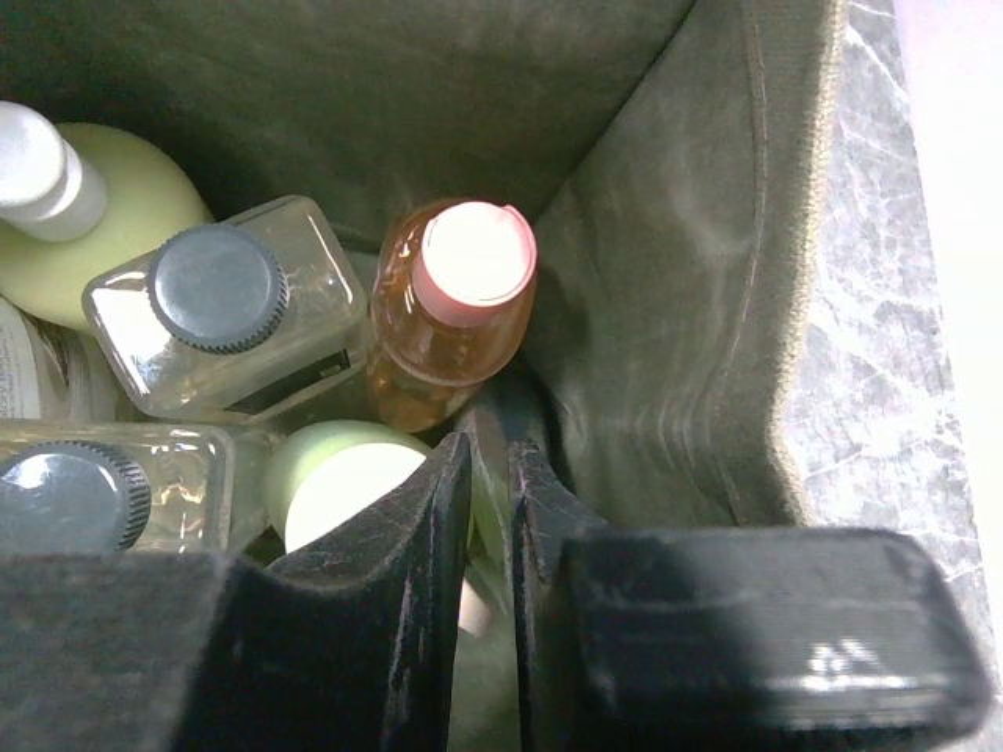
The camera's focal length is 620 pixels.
Width-wise, the pink cap at <475, 262> comes in at 3.7 cm.
The pink cap at <475, 262> lies at roughly 16.1 cm from the camera.
